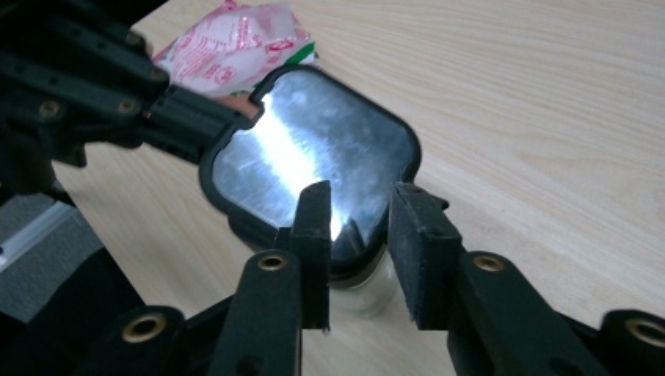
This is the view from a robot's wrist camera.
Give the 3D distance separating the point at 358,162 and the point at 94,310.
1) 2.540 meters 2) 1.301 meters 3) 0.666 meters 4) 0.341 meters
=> 4) 0.341 meters
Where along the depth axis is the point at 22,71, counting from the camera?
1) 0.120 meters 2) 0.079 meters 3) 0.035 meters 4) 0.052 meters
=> 1) 0.120 meters
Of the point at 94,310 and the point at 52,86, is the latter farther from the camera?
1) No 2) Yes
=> 1) No
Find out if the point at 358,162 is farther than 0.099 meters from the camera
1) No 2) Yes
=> 2) Yes
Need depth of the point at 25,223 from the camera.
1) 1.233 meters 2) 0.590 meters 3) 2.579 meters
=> 1) 1.233 meters
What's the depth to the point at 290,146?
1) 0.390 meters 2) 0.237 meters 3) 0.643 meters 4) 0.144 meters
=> 4) 0.144 meters
